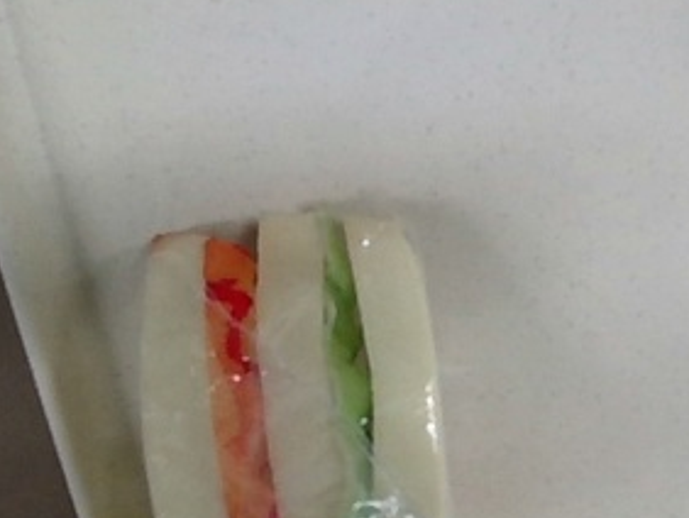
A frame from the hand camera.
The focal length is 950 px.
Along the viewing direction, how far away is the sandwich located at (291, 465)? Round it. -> It's roughly 15 centimetres from the lens.
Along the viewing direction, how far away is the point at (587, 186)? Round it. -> It's roughly 19 centimetres from the lens.
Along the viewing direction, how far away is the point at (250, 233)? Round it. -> It's roughly 19 centimetres from the lens.
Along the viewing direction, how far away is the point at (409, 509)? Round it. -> It's roughly 14 centimetres from the lens.
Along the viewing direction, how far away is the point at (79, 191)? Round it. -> It's roughly 19 centimetres from the lens.
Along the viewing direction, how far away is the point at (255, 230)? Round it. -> It's roughly 19 centimetres from the lens.
